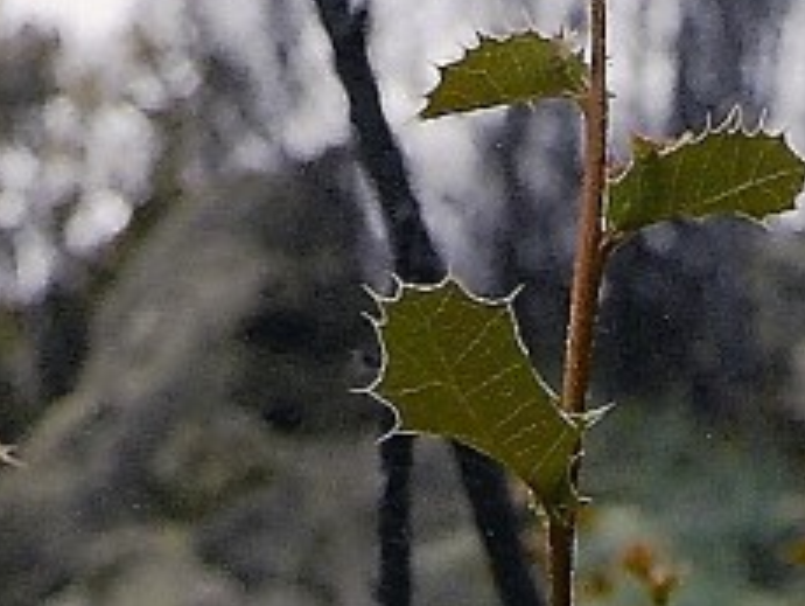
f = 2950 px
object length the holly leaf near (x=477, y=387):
4 cm
